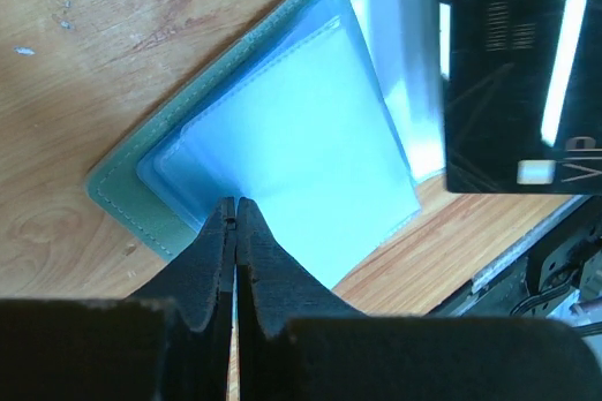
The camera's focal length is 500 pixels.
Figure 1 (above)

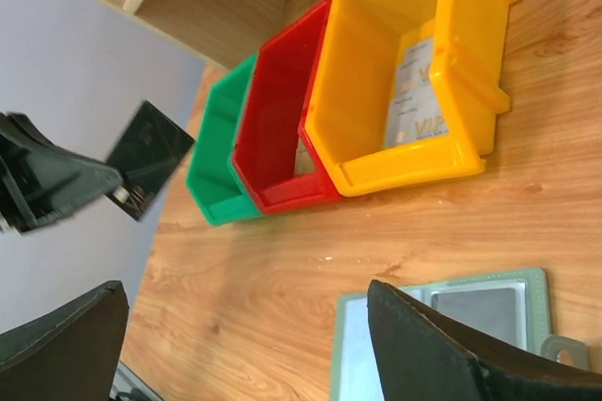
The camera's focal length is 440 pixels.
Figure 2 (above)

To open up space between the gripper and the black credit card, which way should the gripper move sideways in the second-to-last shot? Left
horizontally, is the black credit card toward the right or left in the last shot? Left
